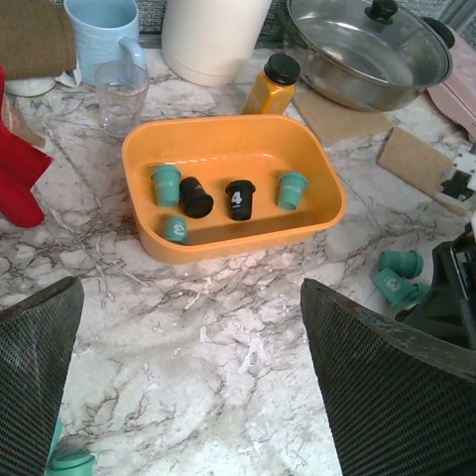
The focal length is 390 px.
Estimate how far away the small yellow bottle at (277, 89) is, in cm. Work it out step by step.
Physical size ≈ 5.1 cm
Endpoints: (254, 80), (292, 96)
Size in pixels = √((292 − 254)² + (96 − 80)²) = 41 px
Depth = focal length × physical size / size in pixels = 390 × 5.1 / 41 = 48.5 cm
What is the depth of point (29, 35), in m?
0.424
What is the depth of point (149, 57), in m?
0.580
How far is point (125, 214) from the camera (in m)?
0.446
